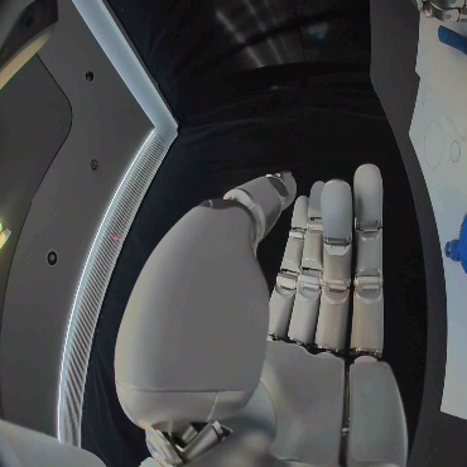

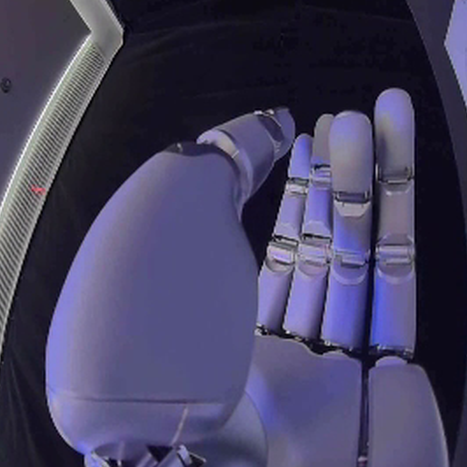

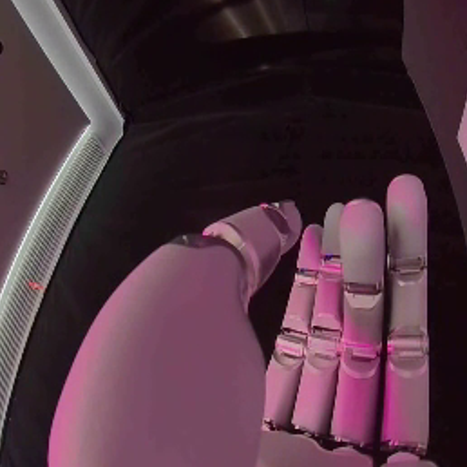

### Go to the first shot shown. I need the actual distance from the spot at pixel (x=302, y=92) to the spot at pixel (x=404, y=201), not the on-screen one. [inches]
31.7

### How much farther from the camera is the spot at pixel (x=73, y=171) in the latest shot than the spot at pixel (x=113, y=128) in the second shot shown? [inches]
10.5

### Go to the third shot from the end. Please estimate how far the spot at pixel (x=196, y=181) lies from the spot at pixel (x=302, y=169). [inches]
25.1

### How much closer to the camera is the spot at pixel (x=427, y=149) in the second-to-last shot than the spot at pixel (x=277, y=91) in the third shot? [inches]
21.1

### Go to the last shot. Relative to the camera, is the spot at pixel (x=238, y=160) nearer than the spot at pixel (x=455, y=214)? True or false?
False

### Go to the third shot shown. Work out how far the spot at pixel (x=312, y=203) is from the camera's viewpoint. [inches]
28.7

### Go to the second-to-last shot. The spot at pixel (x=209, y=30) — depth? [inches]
36.4

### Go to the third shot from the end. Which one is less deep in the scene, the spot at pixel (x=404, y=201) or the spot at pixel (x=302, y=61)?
spot at pixel (x=404, y=201)

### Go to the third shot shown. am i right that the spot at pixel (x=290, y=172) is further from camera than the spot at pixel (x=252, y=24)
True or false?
False

